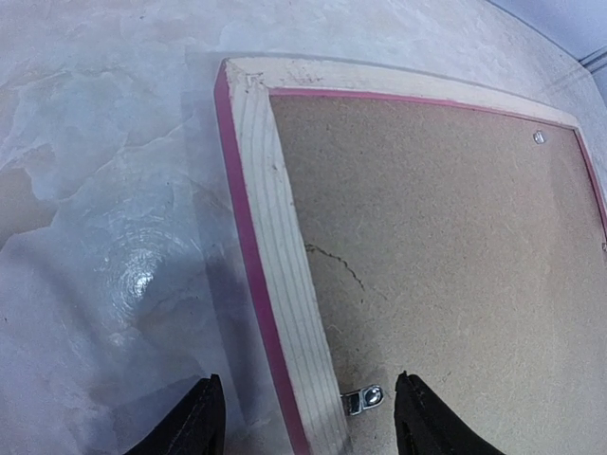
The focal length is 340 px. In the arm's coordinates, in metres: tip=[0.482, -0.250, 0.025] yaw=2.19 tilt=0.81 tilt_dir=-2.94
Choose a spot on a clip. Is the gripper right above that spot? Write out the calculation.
Clip: pixel (365, 398)
Spot straight below the gripper: (308, 393)
Gap right in the image ≈ 0.025 m
Gap up in the image ≈ -0.007 m
Image right, in the arm's axes = (cos(yaw), sin(yaw)) = (cos(2.19), sin(2.19)) = (-0.580, 0.814)
Image up, in the arm's axes = (-sin(yaw), cos(yaw)) = (-0.814, -0.580)
Move = gap right × image right + gap up × image up = 0.025 × (-0.580, 0.814) + (-0.007) × (-0.814, -0.580) = (-0.009, 0.024) m
Target = tip + move = (0.482, -0.250) + (-0.009, 0.024) = (0.473, -0.226) m
Length of the move = √((-0.009)² + 0.024²) = 0.026 m
Lined up (within 0.02 m)? 0.026 ≥ 0.02, so no
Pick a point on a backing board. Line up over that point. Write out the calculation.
Backing board: pixel (446, 246)
Spot straight below the gripper: (308, 393)
Gap right in the image ≈ 0.070 m
Gap up in the image ≈ 0.051 m
Image right, in the arm's axes = (cos(yaw), sin(yaw)) = (cos(2.19), sin(2.19)) = (-0.580, 0.814)
Image up, in the arm's axes = (-sin(yaw), cos(yaw)) = (-0.814, -0.580)
Move = gap right × image right + gap up × image up = 0.070 × (-0.580, 0.814) + 0.051 × (-0.814, -0.580) = (-0.082, 0.027) m
Target = tip + move = (0.482, -0.250) + (-0.082, 0.027) = (0.400, -0.223) m
Length of the move = √((-0.082)² + 0.027²) = 0.086 m
Already lined up (within 0.02 m)? 0.086 ≥ 0.02, so no
